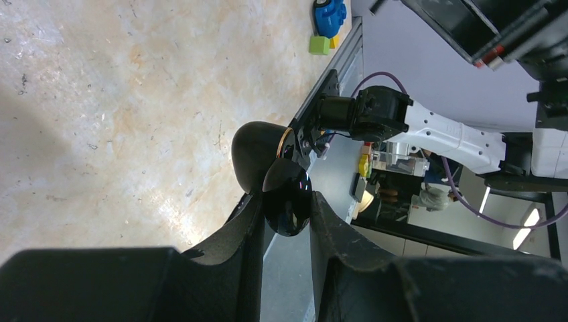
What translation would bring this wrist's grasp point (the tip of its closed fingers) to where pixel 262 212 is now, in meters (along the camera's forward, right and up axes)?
(-0.027, -0.011, -0.003)

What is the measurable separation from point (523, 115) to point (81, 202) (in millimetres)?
893

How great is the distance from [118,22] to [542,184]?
58.4 cm

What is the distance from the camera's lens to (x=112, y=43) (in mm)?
195

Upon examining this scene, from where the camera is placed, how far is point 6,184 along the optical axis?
0.518ft

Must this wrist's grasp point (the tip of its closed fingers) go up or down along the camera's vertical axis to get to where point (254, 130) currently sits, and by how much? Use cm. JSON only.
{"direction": "up", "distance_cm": 3.4}

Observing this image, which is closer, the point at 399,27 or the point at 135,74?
the point at 135,74

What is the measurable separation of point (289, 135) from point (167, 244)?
0.20 m

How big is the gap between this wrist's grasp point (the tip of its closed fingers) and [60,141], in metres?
0.15

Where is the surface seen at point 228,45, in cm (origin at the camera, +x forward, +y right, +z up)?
(30.0, -6.2, 12.0)

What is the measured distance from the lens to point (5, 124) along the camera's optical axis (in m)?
0.15

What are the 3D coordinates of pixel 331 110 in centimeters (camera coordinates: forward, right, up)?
(50.6, 7.4, 8.8)

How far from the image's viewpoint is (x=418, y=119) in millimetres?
459

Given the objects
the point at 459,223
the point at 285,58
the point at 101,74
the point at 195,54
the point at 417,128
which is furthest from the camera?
the point at 459,223

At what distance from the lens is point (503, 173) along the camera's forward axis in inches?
18.87

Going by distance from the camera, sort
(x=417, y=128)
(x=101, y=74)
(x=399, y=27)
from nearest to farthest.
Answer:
1. (x=101, y=74)
2. (x=417, y=128)
3. (x=399, y=27)

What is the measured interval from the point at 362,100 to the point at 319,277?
41.3 centimetres

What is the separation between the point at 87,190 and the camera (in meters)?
0.20

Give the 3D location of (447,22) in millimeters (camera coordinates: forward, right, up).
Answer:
(202, 112, 97)

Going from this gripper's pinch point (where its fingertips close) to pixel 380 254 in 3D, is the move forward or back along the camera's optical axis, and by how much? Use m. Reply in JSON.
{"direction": "back", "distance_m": 0.072}

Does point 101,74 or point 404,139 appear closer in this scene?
point 101,74

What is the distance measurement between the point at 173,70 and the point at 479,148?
472mm

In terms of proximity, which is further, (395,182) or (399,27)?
(395,182)

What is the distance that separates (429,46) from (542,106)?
1.456 feet

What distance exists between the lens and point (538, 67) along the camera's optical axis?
25.2cm

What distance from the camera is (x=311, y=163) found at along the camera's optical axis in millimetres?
568

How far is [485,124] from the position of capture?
76.9cm
